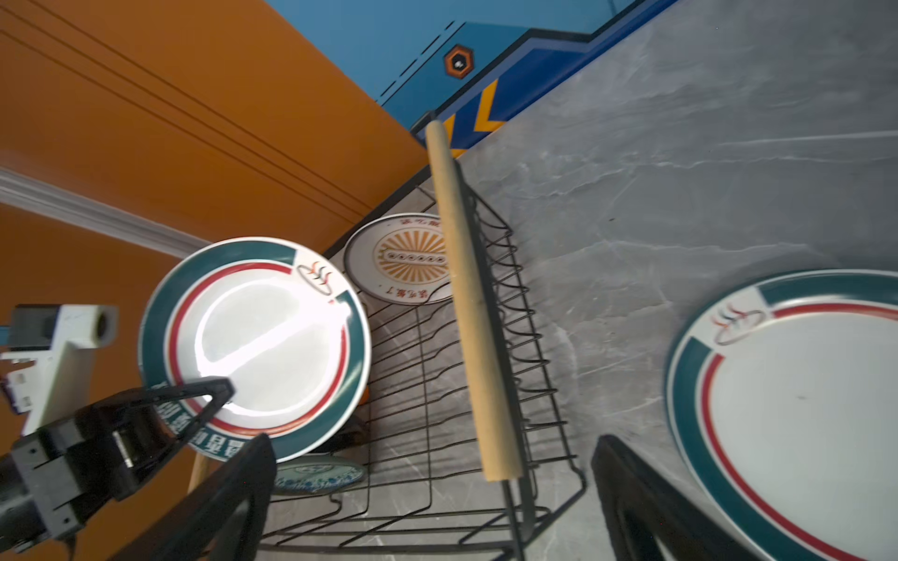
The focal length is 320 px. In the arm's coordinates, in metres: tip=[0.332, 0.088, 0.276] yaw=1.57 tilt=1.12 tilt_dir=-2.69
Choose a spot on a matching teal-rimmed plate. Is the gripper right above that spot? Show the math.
Matching teal-rimmed plate: at (787, 413)
Where the gripper would land: (639, 444)
Error right in the image ≈ 0.098 m
Error up in the image ≈ 0.018 m
Image right, in the arm's axes = (cos(yaw), sin(yaw)) = (cos(1.57), sin(1.57)) = (0.001, 1.000)
Image up, in the arm's axes = (-sin(yaw), cos(yaw)) = (-1.000, 0.001)
Move = error right * image right + error up * image up = 0.098 * (0.001, 1.000) + 0.018 * (-1.000, 0.001) = (-0.018, 0.098) m
Goal = tip + move = (0.332, 0.088) + (-0.018, 0.098) = (0.314, 0.186) m
Distance to move = sqrt((-0.018)^2 + 0.098^2) = 0.100 m
Lined up (within 0.02 m)? 0.100 >= 0.02, so no
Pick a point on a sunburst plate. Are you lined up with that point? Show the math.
Sunburst plate: at (408, 257)
Where the gripper would land: (639, 444)
Error right in the image ≈ -0.193 m
Error up in the image ≈ 0.206 m
Image right, in the arm's axes = (cos(yaw), sin(yaw)) = (cos(1.57), sin(1.57)) = (0.001, 1.000)
Image up, in the arm's axes = (-sin(yaw), cos(yaw)) = (-1.000, 0.001)
Move = error right * image right + error up * image up = -0.193 * (0.001, 1.000) + 0.206 * (-1.000, 0.001) = (-0.206, -0.193) m
Goal = tip + move = (0.332, 0.088) + (-0.206, -0.193) = (0.126, -0.105) m
Distance to move = sqrt((-0.206)^2 + (-0.193)^2) = 0.282 m
Lined up (within 0.02 m)? 0.282 >= 0.02, so no
